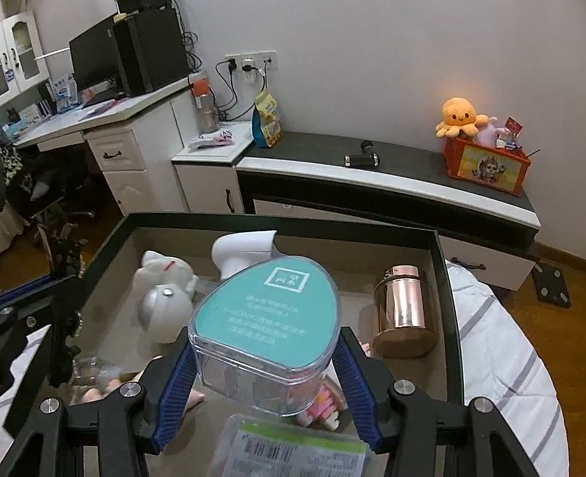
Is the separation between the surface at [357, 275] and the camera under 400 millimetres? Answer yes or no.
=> yes
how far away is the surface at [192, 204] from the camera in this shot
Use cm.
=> approx. 127.2 centimetres
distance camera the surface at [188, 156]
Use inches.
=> approx. 43.8 inches
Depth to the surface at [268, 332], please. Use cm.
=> approx. 9.3 centimetres
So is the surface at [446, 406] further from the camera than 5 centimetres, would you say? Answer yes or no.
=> yes
